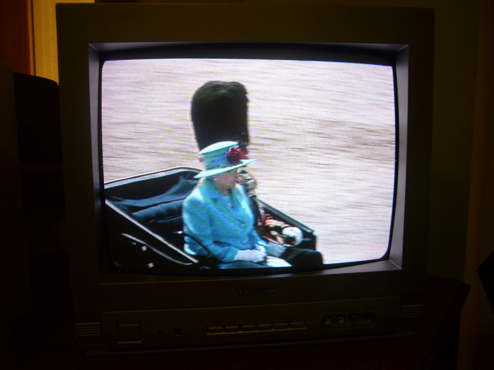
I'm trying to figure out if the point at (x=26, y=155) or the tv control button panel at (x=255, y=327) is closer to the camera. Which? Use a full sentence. Of the point at (x=26, y=155) and the tv control button panel at (x=255, y=327), nearest the camera position is the tv control button panel at (x=255, y=327).
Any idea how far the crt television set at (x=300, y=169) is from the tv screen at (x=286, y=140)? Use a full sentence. The distance of the crt television set at (x=300, y=169) from the tv screen at (x=286, y=140) is about 31 millimetres.
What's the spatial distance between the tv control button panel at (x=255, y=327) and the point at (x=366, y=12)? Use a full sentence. The straight-line distance between the tv control button panel at (x=255, y=327) and the point at (x=366, y=12) is 328 millimetres.
